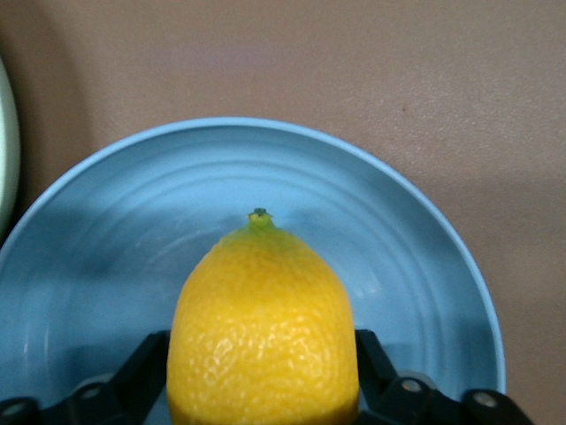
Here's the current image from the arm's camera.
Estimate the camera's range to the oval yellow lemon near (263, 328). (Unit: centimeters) It's 9.3 centimeters away.
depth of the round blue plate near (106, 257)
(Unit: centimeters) Depth: 13.7 centimeters.
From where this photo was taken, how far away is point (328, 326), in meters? Estimated at 0.099 meters.
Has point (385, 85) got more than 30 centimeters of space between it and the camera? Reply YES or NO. NO
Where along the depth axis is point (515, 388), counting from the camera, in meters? Its depth is about 0.150 meters.
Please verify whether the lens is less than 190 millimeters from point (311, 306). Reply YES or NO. YES
